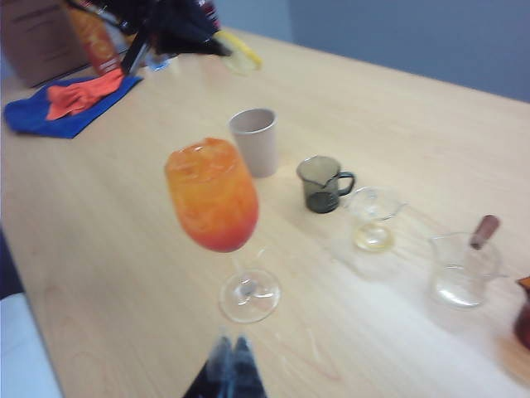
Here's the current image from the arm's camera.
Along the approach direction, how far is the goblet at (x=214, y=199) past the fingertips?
0.199 m
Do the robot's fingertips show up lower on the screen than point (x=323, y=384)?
no
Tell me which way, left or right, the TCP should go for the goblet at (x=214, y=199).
left
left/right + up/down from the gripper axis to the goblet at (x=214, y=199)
0.040 m left, 0.080 m down
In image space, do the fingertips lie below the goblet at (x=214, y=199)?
yes
